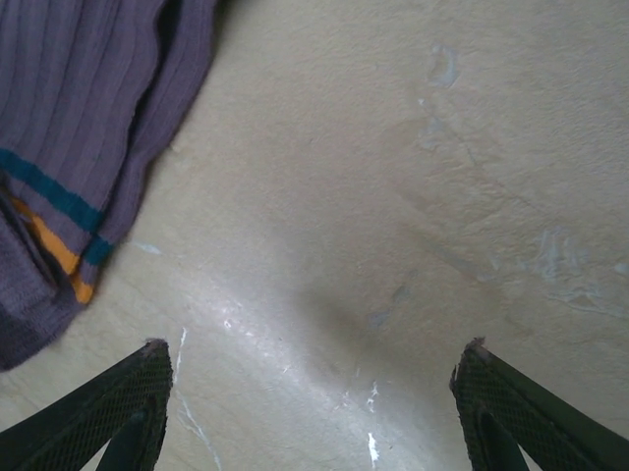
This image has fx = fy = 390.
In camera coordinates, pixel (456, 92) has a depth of 13 cm.
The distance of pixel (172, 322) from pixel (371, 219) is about 9 cm.
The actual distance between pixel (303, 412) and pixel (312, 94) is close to 12 cm.
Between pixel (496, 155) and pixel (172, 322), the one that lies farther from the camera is pixel (172, 322).
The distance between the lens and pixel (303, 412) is 14 cm.
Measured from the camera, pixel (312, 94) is 14 cm away.
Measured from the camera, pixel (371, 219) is 14 cm away.
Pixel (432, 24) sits 13 cm from the camera.
